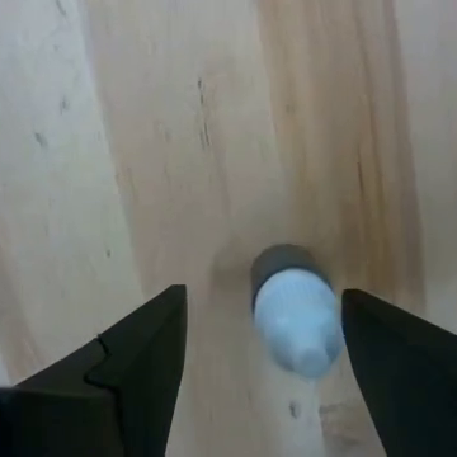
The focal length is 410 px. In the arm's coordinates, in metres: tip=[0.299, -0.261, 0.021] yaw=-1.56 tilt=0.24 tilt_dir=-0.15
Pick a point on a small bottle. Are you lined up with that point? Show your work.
Small bottle: at (296, 314)
Where the gripper would land: (266, 303)
Gap right in the image: about 0.004 m
Gap up in the image: about 0.004 m
Image right, in the arm's axes = (cos(yaw), sin(yaw)) = (cos(-1.56), sin(-1.56)) = (0.011, -1.000)
Image up, in the arm's axes = (-sin(yaw), cos(yaw)) = (1.000, 0.011)
Move = gap right * image right + gap up * image up = 0.004 * (0.011, -1.000) + 0.004 * (1.000, 0.011) = (0.004, -0.004) m
Target = tip + move = (0.299, -0.261) + (0.004, -0.004) = (0.303, -0.265) m
Distance to move = sqrt(0.004^2 + (-0.004)^2) = 0.006 m
Lined up (within 0.02 m)? 0.006 < 0.02, so yes
